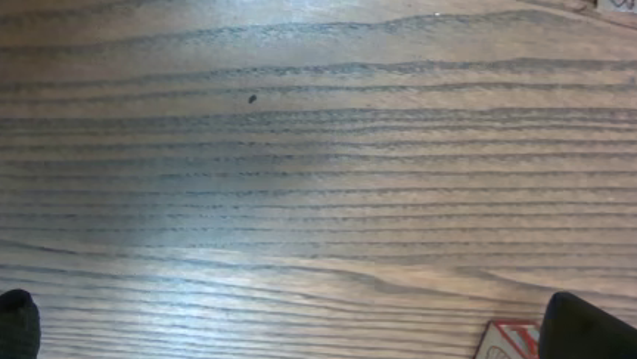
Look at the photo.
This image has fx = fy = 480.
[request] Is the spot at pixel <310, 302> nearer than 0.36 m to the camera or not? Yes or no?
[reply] yes
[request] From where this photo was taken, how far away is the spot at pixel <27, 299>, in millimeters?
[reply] Roughly 85 mm from the viewpoint.
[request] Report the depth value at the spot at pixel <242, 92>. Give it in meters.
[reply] Estimated at 0.173 m.
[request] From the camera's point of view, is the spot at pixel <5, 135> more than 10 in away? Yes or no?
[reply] no
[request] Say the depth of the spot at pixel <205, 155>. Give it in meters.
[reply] I'd estimate 0.179 m.
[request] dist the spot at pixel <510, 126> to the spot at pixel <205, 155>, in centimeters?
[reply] The distance is about 13.0 cm.
